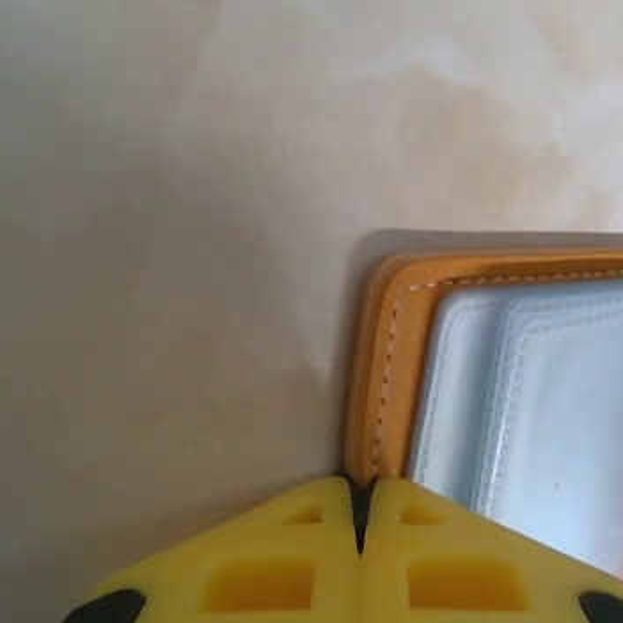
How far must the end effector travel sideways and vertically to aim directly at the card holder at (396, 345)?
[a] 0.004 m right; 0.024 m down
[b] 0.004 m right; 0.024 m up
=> [b]
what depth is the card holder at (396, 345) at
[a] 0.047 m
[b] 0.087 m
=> [b]
